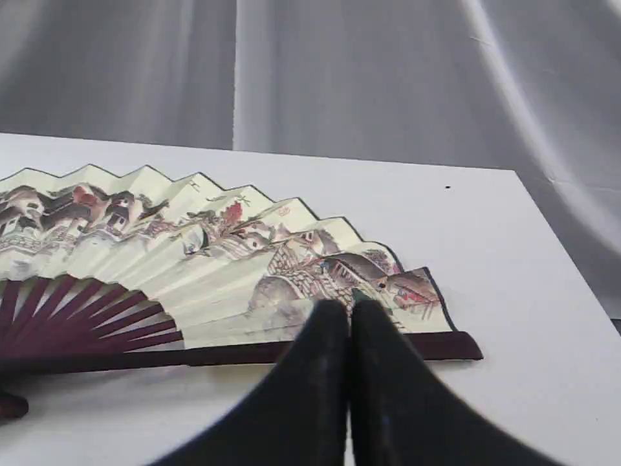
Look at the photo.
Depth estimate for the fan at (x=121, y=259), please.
The camera is 47.5cm from the fan at (x=121, y=259).
